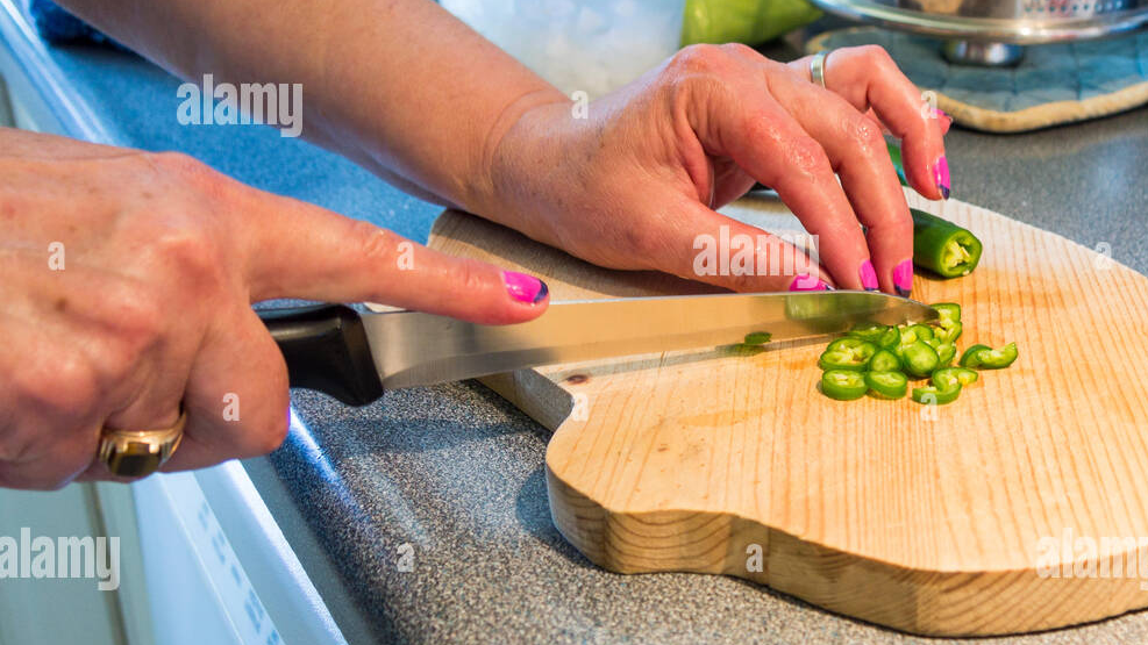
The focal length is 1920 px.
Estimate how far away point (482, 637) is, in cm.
54.1
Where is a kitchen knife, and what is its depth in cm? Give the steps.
Position in the image: (554, 335)
Edges: (287, 353), (935, 312)
Span in the image = √((935 − 287)² + (353 − 312)²) = 649 px
Real span ≈ 20.4 cm
Distance from the camera = focal length × real span / span in the image = 1920 × 20.4 / 649 = 60.4 cm
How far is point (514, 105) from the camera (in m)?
0.685
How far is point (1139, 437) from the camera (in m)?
0.592
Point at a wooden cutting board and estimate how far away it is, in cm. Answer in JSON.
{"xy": [968, 473], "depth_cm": 57.6}
